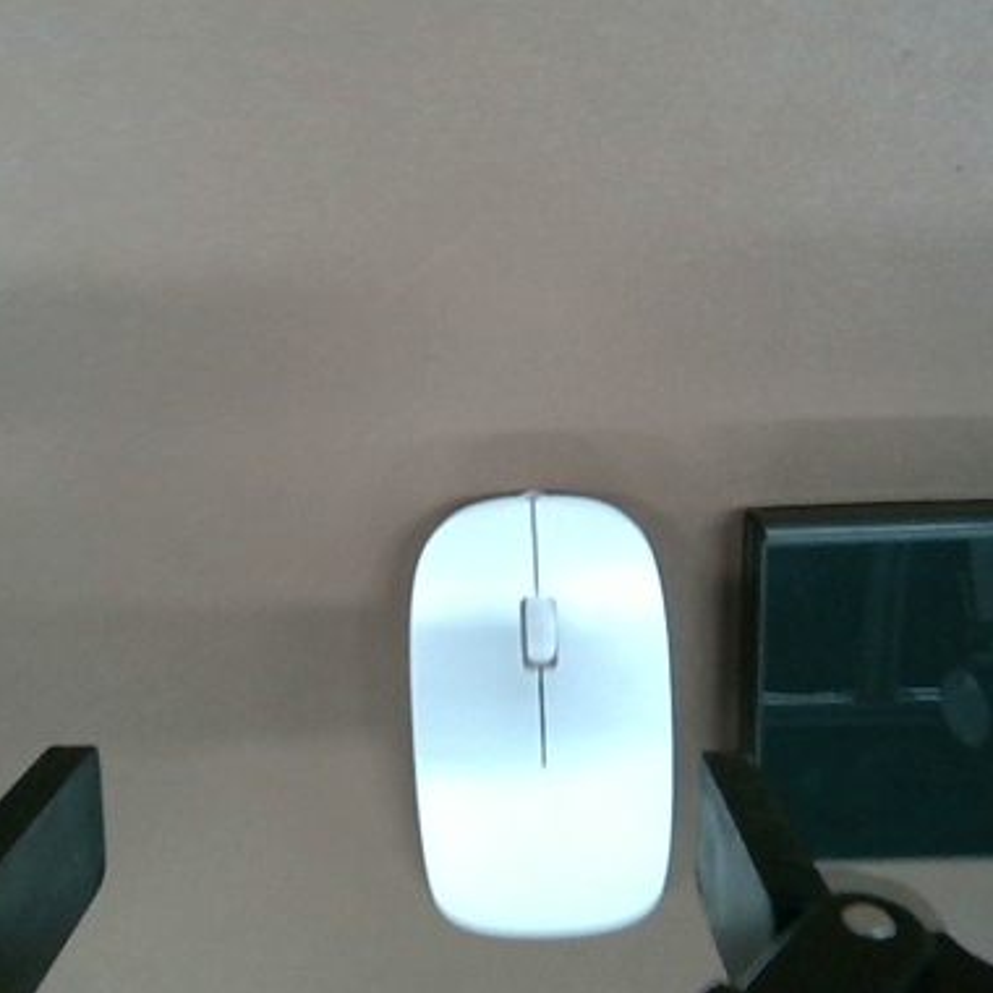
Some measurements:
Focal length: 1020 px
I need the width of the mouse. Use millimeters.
56 mm
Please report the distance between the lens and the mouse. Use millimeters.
215 mm
